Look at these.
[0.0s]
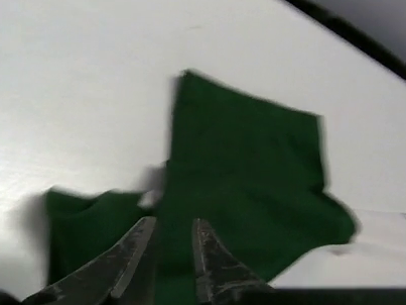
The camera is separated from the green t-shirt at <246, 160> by 358 mm.
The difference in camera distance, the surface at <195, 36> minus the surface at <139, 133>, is 53 mm.
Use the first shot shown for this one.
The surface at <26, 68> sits 266 mm from the camera.
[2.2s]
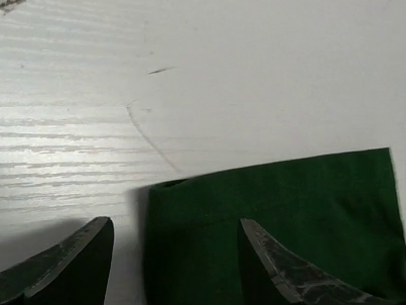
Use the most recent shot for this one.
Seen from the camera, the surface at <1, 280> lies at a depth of 84 mm.
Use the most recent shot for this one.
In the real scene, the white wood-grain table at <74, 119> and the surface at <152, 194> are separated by 45 mm, point to point.
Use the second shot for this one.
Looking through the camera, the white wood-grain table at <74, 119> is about 163 mm away.
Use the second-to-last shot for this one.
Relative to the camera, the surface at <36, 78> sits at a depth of 269 mm.
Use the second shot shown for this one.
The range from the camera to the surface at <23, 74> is 153 mm.
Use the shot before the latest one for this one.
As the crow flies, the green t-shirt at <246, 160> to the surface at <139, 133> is 104 mm.
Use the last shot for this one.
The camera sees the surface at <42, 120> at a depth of 155 mm.
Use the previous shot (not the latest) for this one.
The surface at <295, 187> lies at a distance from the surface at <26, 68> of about 253 mm.
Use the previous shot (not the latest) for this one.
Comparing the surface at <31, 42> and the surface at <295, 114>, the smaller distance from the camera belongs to the surface at <31, 42>.
